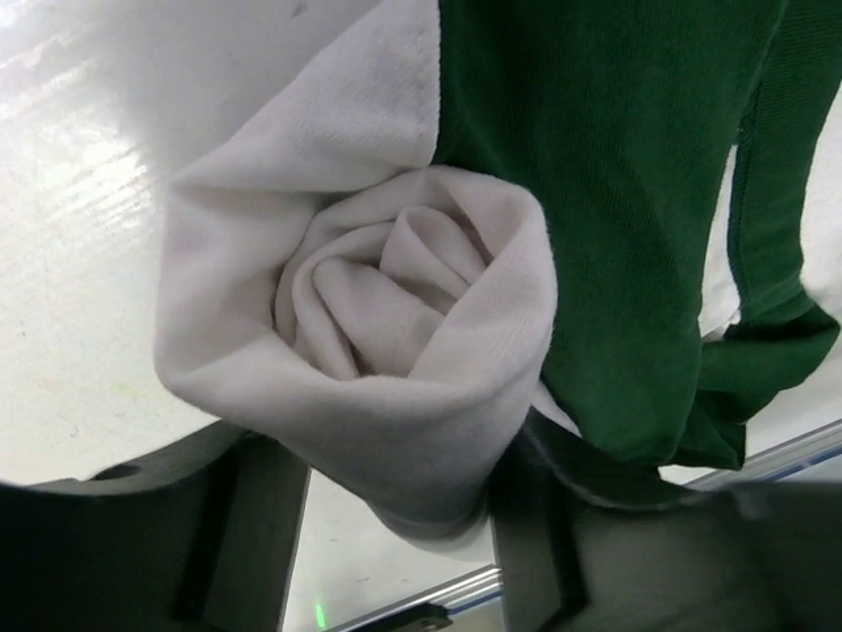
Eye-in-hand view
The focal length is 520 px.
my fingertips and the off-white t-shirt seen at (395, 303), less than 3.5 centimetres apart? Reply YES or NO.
NO
